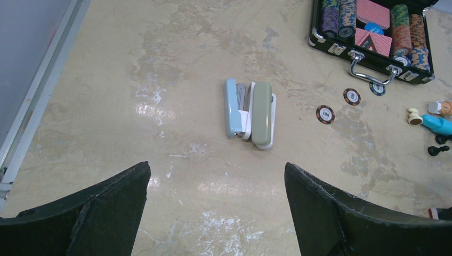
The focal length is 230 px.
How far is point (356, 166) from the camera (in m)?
0.430
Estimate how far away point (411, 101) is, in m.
0.518
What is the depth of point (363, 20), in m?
0.536
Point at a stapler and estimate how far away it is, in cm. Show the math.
Position in the image: (250, 106)
Edges: (246, 139), (251, 82)
Span in the image = sqrt((251 - 246)**2 + (139 - 82)**2) = 57 px
Physical span ~ 10.1 cm
Distance = focal length * physical span / span in the image = 230 * 10.1 / 57 = 40.8 cm
